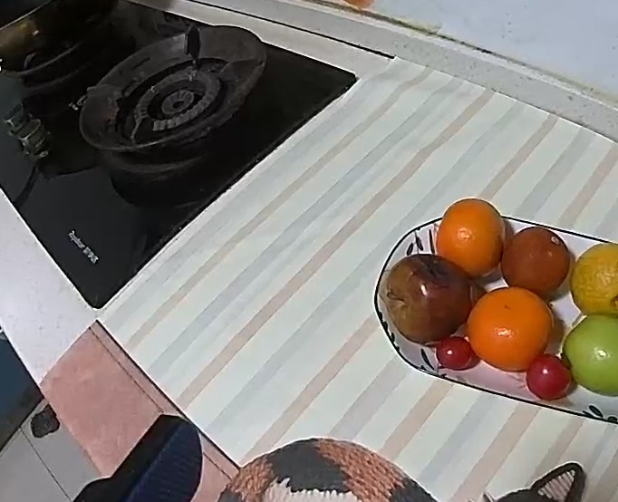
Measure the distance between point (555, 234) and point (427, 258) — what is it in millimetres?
103

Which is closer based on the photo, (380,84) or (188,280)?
(188,280)

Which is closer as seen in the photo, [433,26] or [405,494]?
[405,494]

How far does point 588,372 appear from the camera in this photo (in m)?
0.338

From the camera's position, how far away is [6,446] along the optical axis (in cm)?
136.6

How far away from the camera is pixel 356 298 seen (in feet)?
1.553

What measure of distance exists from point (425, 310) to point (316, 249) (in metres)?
0.156

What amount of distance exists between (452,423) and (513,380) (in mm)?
56

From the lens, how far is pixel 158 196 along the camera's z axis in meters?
0.606

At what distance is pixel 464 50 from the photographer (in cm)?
59.1

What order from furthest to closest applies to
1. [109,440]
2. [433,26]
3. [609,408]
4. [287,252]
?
[433,26]
[287,252]
[109,440]
[609,408]

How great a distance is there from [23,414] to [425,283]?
1413 millimetres

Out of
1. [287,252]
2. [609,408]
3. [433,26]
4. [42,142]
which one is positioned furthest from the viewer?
[42,142]

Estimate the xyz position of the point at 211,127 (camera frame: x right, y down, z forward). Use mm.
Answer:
(-117, -142, 636)

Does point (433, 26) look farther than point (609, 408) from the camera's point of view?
Yes

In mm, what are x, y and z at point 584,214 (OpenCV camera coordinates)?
(253, -35, 470)

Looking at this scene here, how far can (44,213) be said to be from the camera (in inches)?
25.26

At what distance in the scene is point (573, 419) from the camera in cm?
36.5

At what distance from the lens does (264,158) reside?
0.608m

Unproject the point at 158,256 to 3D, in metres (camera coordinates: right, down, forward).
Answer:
(-0.155, 0.006, 0.556)

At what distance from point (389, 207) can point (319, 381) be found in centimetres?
18.5

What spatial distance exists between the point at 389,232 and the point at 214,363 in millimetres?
197

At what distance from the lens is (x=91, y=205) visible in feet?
2.056
